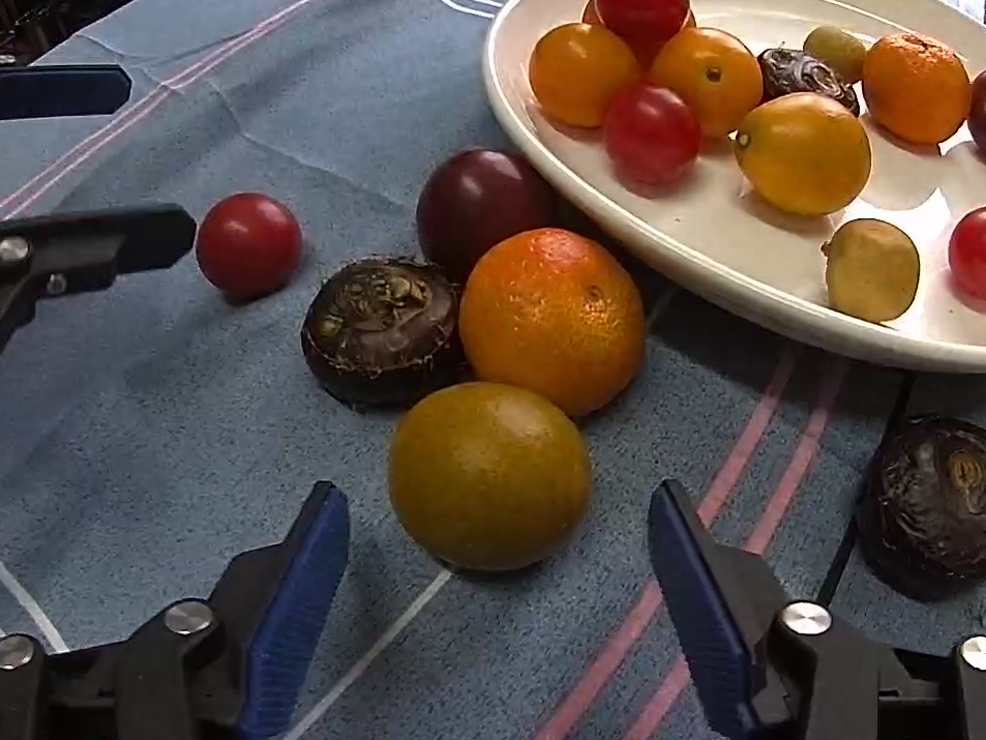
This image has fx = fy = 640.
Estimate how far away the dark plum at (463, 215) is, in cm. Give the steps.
Physical span ≈ 3.6 cm
Edges: (418, 241), (537, 174)
Span in the image = √((537 − 418)² + (241 − 174)²) = 137 px
Depth = focal length × physical span ÷ span in the image = 640 × 3.6 ÷ 137 = 16.8 cm
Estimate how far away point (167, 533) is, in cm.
13.3
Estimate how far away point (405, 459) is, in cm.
11.6
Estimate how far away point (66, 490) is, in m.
0.140
